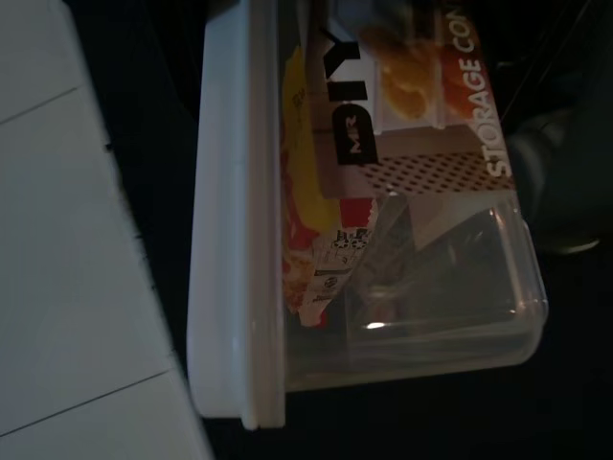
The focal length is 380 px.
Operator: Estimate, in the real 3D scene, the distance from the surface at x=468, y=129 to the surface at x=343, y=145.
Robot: 26 mm
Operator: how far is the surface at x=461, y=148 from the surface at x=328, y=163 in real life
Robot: 27 mm
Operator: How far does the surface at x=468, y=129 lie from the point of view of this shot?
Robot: 75 mm
